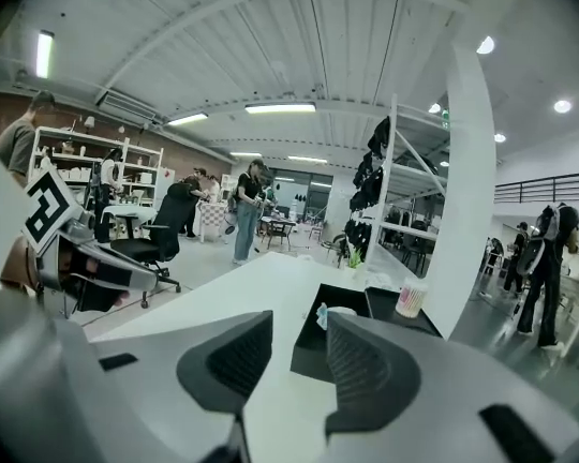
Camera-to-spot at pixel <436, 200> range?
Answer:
4.34 metres
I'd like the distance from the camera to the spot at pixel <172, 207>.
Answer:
1.53 metres
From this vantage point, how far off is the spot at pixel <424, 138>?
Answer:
1.07 metres
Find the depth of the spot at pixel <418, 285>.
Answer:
0.27 metres
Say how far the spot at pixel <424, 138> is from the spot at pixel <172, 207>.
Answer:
2.57 metres
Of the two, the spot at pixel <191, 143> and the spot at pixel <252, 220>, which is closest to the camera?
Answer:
the spot at pixel <252, 220>
